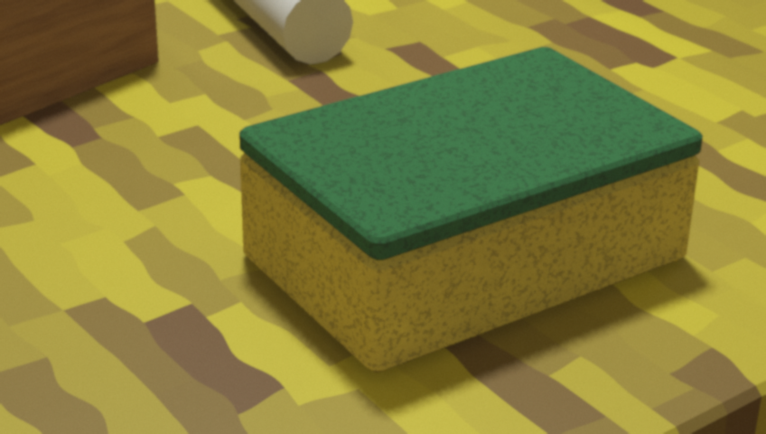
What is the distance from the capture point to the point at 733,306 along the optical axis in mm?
376

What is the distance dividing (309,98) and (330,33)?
0.029m

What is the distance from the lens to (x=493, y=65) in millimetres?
408

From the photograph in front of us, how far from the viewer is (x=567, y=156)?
0.364 m

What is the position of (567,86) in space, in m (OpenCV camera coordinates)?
(0.049, -0.034, 0.398)

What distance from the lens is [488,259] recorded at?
351mm

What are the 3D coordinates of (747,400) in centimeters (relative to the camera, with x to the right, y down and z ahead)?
(8.3, 4.2, 34.6)

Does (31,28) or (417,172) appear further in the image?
(31,28)

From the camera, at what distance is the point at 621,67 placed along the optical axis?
19.59 inches

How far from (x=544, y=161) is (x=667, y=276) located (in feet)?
0.170

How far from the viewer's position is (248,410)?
337 mm

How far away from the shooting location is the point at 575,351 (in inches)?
14.13

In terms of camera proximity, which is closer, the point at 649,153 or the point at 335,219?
the point at 335,219

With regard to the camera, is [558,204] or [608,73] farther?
[608,73]

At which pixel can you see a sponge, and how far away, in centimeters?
[464,201], 34.5 centimeters

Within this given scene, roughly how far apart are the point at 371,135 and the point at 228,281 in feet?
0.171

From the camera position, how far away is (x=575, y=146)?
36.9cm

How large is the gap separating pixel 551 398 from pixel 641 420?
0.021m
